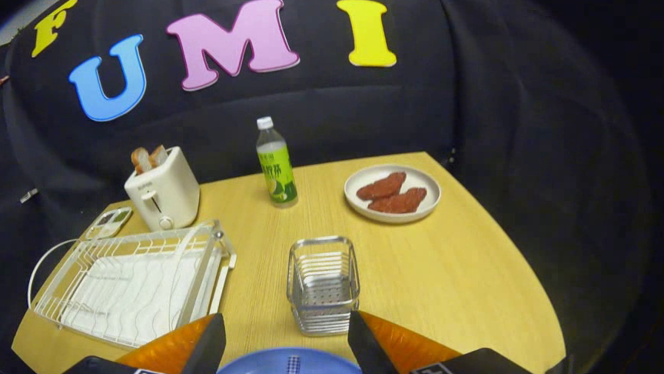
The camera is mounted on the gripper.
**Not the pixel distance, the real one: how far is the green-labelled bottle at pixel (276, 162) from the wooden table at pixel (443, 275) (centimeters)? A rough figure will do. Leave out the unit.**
37

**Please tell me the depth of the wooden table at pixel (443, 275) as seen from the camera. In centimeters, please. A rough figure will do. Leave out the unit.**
32

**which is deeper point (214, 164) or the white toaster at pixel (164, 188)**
point (214, 164)

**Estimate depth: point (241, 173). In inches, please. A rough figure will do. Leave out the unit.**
31

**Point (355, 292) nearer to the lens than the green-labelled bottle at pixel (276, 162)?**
yes

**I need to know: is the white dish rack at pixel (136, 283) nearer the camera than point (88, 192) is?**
yes

